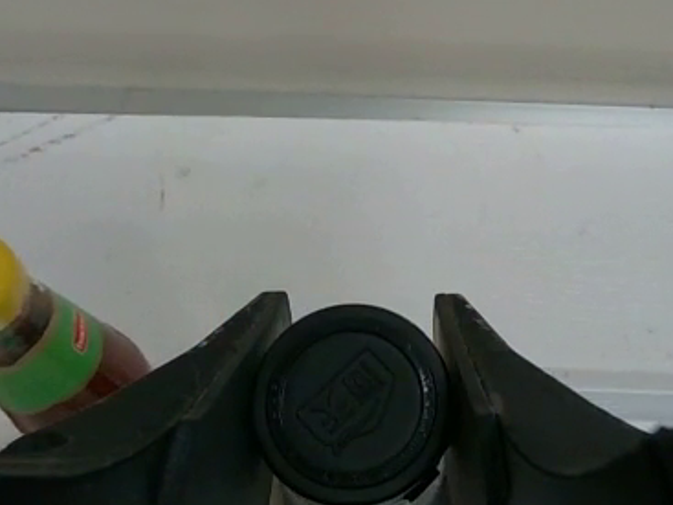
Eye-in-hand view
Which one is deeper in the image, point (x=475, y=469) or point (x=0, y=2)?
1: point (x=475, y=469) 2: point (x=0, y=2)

2

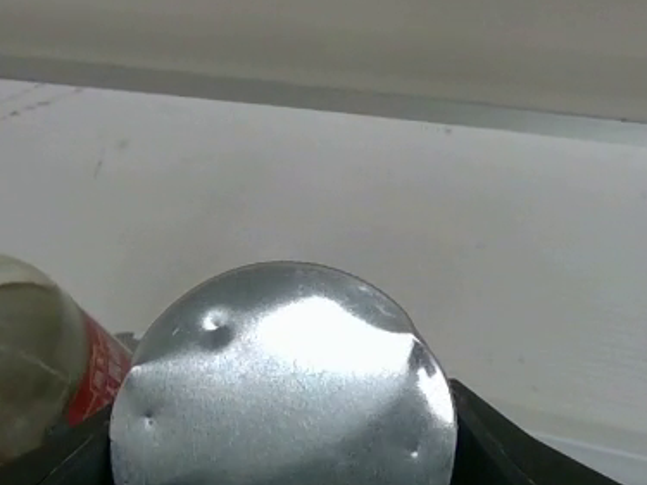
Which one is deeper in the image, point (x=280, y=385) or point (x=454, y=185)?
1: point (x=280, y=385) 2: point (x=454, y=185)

2

